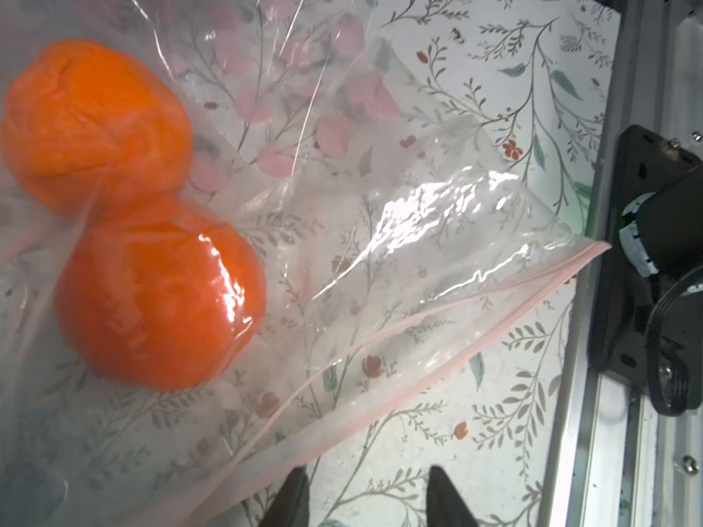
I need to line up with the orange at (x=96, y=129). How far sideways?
left 10.0 cm
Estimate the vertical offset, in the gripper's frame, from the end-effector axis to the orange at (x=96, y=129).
up 8.1 cm
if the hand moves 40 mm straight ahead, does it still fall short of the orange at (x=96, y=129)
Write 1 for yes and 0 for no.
1
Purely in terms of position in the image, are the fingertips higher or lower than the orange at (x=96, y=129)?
lower
